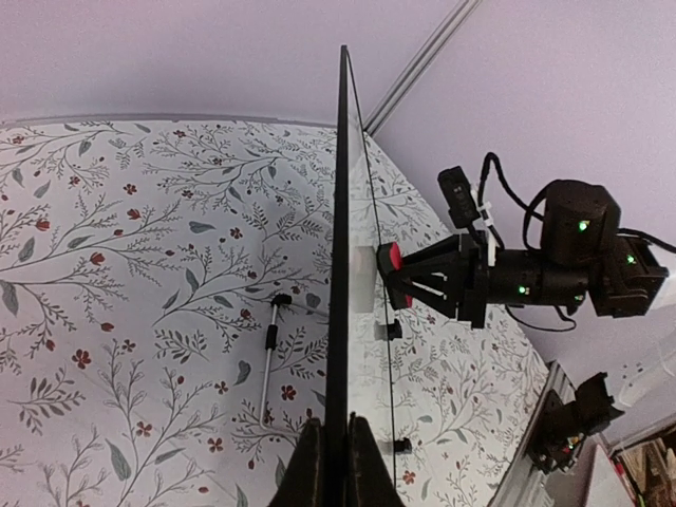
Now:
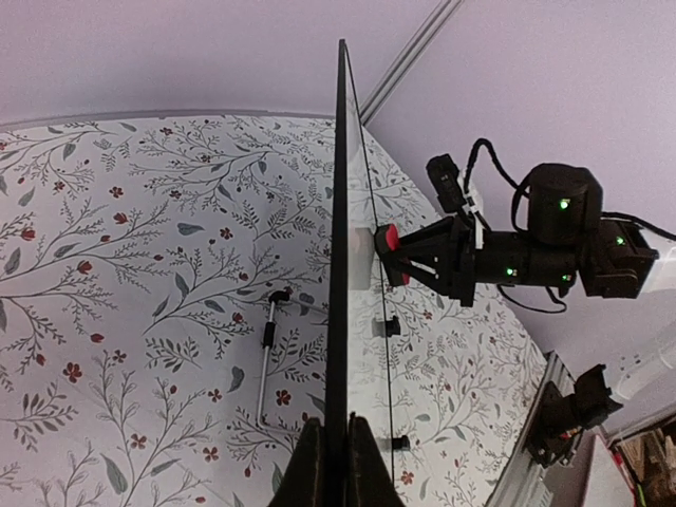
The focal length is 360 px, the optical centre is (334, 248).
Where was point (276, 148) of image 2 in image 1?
[285, 154]
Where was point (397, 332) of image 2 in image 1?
[399, 335]
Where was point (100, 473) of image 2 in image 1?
[104, 459]
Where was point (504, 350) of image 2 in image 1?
[506, 357]
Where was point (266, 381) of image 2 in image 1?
[270, 378]
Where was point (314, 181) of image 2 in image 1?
[322, 187]
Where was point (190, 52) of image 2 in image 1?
[205, 58]
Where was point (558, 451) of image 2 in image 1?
[559, 458]
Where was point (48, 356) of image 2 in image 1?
[57, 342]
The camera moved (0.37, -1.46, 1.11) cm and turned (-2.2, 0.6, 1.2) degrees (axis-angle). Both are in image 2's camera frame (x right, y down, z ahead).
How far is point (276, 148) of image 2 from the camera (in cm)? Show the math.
Match in image 1: (285, 154)
Lens distortion: small
Corrected for the turn = (285, 154) rotated by (2.2, -0.6, -1.2) degrees = (278, 140)
Parallax in y = 140 - 148 = -8 px, too small to triangulate
Depth ≈ 57.6 cm
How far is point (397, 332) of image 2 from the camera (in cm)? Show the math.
Match in image 1: (399, 335)
Lens distortion: small
Corrected for the turn = (399, 335) rotated by (2.2, -0.6, -1.2) degrees = (396, 319)
Parallax in y = 319 - 332 = -13 px
Pixels from centre = 319 - 248 = 71 px
Depth = (focal length · move down - pixels from centre · move ahead) / parallax = (360 · (-1.46) - 71 · 1.11) / (-13) = (-525.6 - 78.81) / (-13) = -604.41 / (-13) = 46.5 cm
